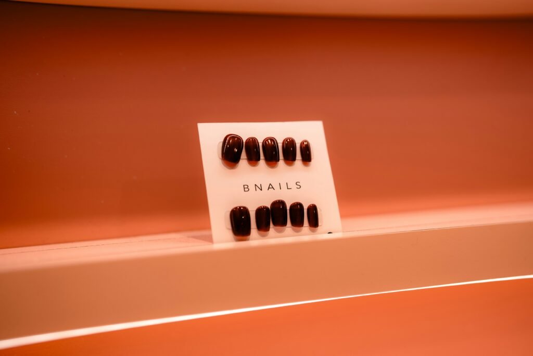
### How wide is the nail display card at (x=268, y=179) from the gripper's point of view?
7.2 cm

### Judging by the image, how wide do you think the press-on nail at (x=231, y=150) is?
1.1 cm

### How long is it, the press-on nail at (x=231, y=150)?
1.8 cm

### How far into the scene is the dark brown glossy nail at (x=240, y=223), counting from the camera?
35.6 cm

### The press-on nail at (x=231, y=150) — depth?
36.8 cm

